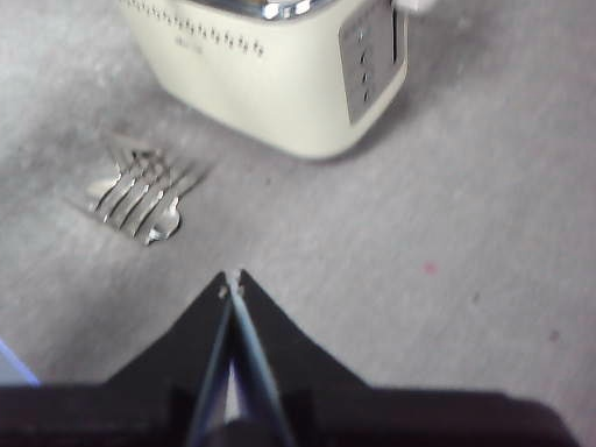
### What is the separation between the fingertips and the toaster (millimetres)?
about 267 mm

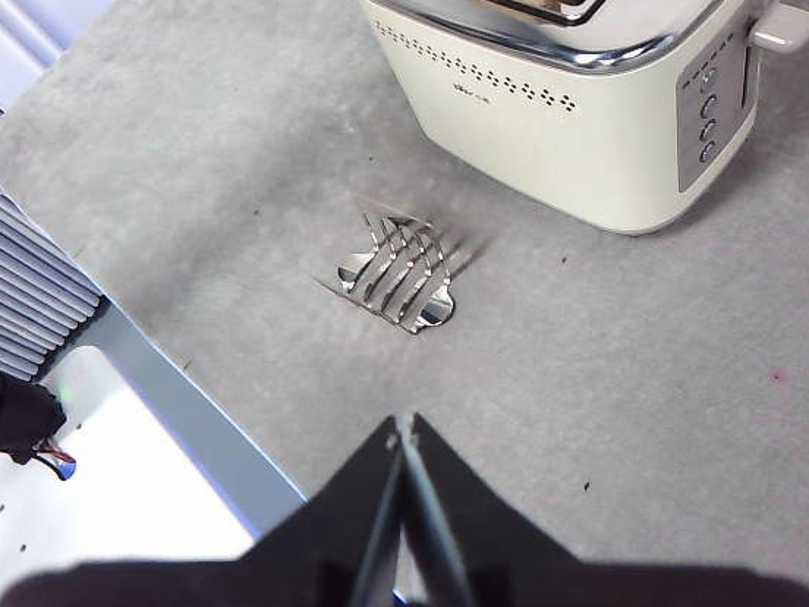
### What is the separation between the fingertips and the toaster (millimetres)?
about 282 mm

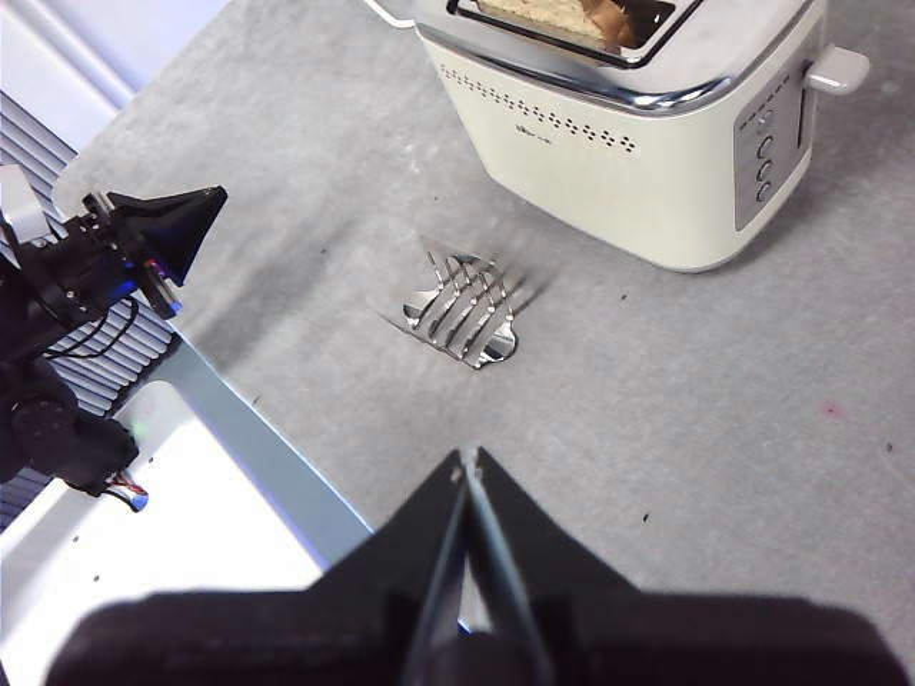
### What is the separation between the fingertips and the toaster (millimetres)?
about 283 mm

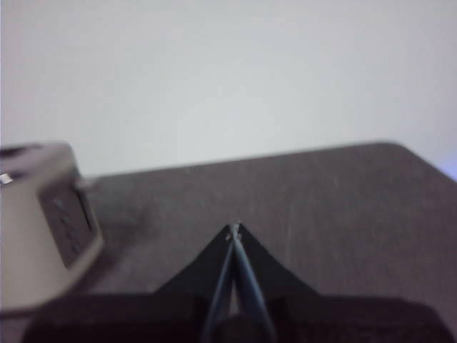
### What is the separation between the fingertips and the toaster (millimetres)?
about 323 mm

